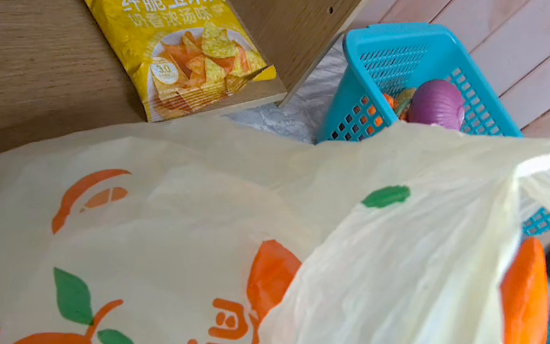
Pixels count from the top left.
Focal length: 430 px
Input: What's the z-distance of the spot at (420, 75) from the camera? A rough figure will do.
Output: 56 centimetres
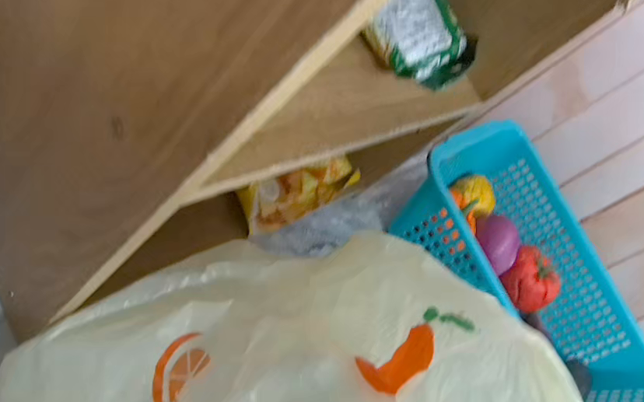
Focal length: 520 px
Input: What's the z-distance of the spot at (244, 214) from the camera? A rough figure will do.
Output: 42 centimetres
